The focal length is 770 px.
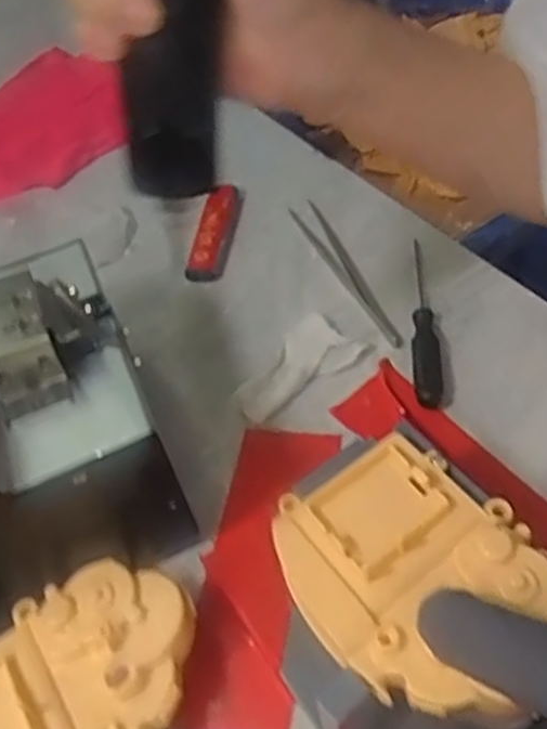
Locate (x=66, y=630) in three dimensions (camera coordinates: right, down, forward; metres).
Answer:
(-0.073, 0.093, 0.298)

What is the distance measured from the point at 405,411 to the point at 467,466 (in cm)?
3.9

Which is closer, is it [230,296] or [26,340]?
[26,340]

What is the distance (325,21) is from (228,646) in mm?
237

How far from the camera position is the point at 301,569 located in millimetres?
271

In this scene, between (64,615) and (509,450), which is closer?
(64,615)

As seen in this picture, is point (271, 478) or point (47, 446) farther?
point (271, 478)

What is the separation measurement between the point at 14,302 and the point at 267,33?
143 mm

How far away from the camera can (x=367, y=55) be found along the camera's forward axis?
0.273 meters

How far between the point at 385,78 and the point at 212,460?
0.632ft

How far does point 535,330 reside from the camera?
39.3 cm

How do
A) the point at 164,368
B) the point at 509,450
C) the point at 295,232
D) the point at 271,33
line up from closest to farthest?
the point at 271,33
the point at 509,450
the point at 164,368
the point at 295,232

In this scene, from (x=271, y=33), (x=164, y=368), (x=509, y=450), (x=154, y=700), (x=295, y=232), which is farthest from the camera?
(x=295, y=232)

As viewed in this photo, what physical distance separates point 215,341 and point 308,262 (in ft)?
0.242

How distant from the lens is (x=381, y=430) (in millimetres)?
366

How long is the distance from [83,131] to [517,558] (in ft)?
1.492

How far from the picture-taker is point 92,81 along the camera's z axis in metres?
0.602

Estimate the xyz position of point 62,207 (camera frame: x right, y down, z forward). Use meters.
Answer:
(-0.134, -0.101, 0.500)

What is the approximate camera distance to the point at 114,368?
315 millimetres

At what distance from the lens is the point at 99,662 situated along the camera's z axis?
0.965ft

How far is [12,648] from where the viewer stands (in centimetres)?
30.2

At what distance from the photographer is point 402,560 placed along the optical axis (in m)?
0.267

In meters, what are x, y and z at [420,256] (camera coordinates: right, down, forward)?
(0.085, -0.063, 0.437)
